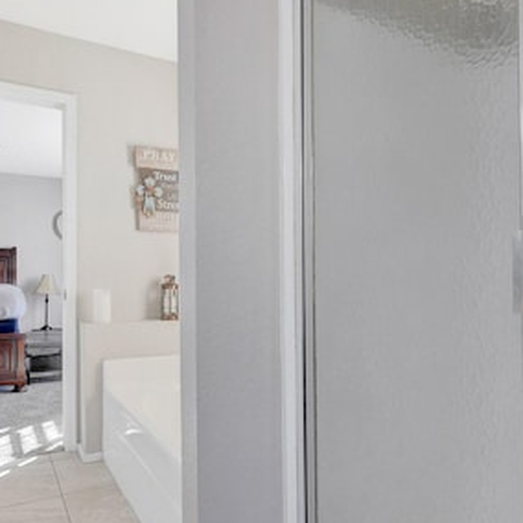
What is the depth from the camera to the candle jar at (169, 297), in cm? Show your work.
Edges: (168, 274), (168, 320)
Actual span across the line of sight: about 30.1 cm
Span in pixels = 320 - 274 = 46 px
Focal length: about 480 px
Distance from the camera = focal length * actual span / span in pixels = 480 * 30.1 / 46 = 314.1 cm
